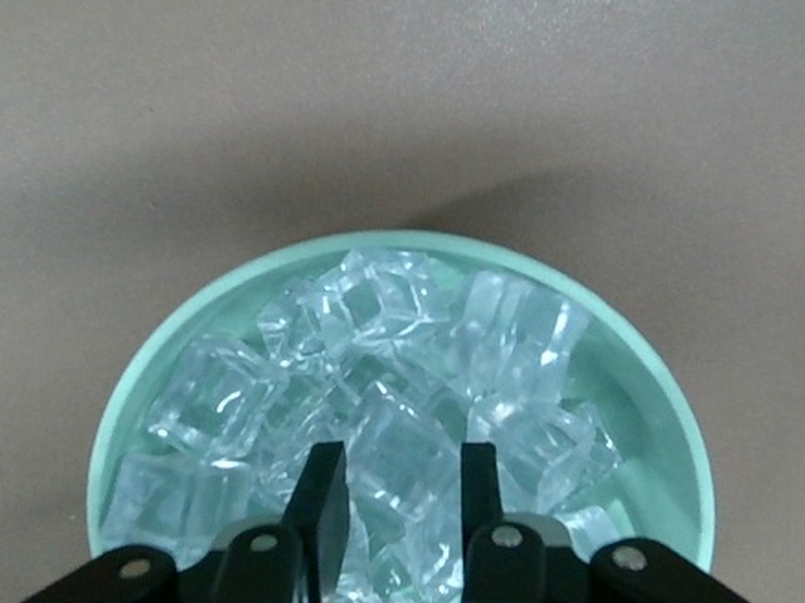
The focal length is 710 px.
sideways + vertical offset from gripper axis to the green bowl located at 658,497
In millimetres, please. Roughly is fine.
right by 59 mm and down by 3 mm
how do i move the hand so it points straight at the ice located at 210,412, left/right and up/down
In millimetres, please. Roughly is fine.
left by 45 mm and up by 15 mm
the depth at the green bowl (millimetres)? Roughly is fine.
about 162 mm
